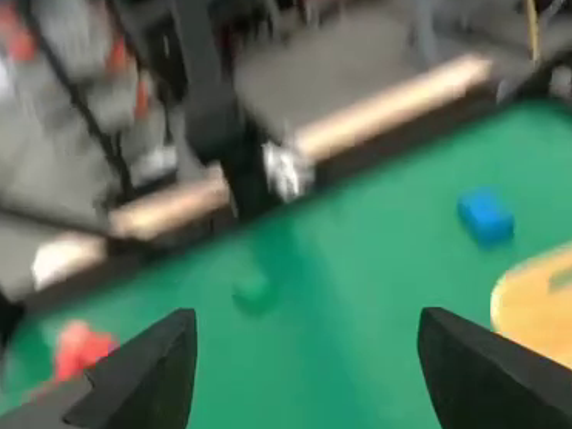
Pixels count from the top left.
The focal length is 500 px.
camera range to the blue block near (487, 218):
18 inches
